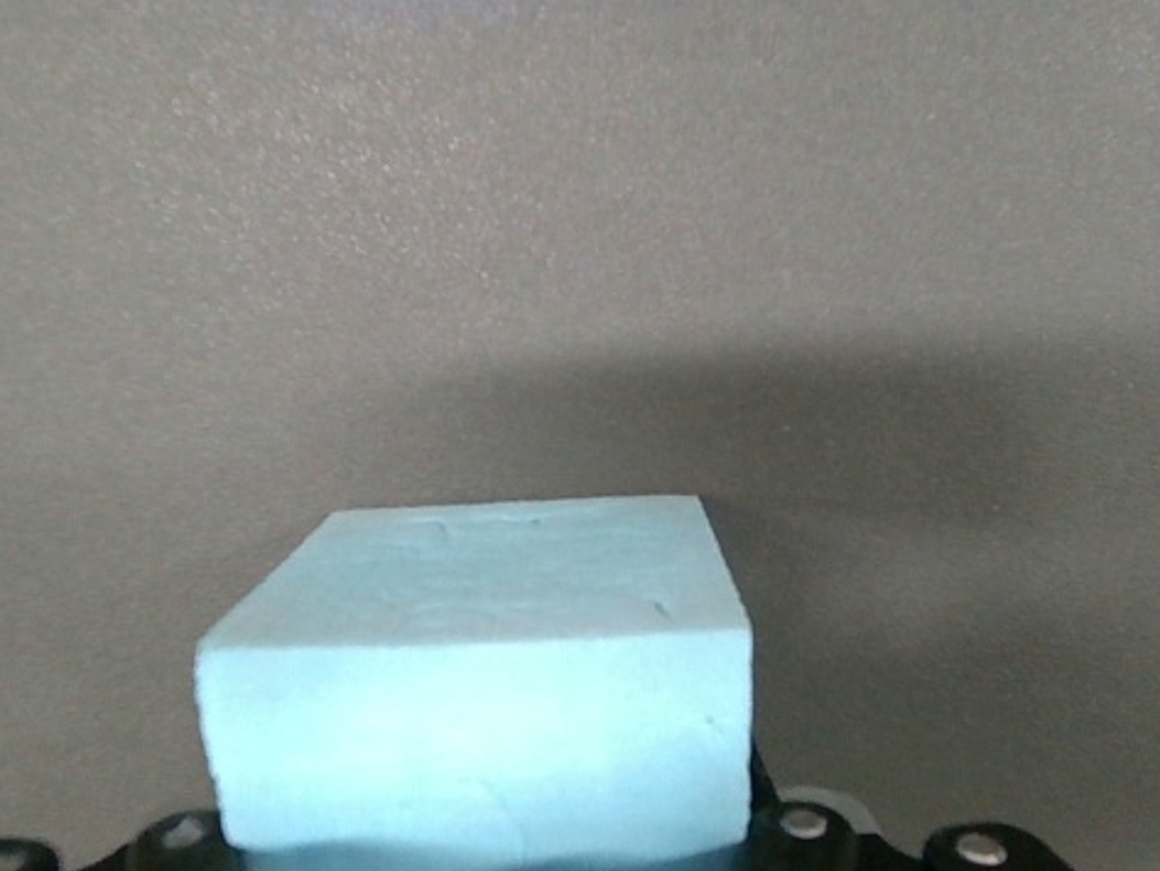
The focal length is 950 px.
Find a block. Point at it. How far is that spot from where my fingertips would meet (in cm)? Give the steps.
Where the fingertips would meet: at (524, 779), depth ≈ 16.4 cm
Block: at (459, 693), depth ≈ 10.3 cm
Ahead = object depth - fingertip depth = 10.3 - 16.4 = -6.1 cm
Right of the fingertips ≈ -0.3 cm
Down from the fingertips ≈ -3.3 cm
Straight-line distance = √(ahead² + right² + down²) = √((-6.1)² + (-0.3)² + (-3.3)²) = 6.9 cm
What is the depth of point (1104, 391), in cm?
15.4
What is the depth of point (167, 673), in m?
0.166
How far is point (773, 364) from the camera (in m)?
0.155
